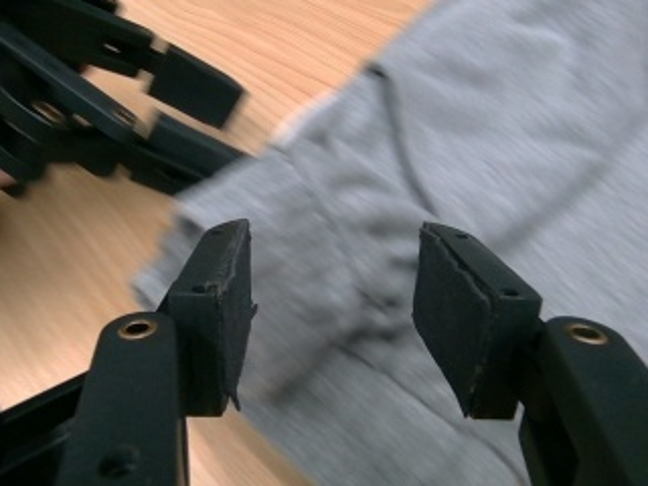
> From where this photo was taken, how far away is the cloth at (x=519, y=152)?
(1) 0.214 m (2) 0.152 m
(1) 0.214 m
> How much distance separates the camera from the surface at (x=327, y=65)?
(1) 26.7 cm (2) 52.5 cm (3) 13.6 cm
(1) 26.7 cm
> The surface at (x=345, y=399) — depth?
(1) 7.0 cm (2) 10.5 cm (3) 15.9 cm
(3) 15.9 cm
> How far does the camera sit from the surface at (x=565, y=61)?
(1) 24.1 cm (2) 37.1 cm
(1) 24.1 cm
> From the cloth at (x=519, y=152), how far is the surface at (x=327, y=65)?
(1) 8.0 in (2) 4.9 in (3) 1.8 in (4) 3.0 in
(2) 4.9 in
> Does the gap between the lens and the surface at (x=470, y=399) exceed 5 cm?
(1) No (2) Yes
(2) Yes
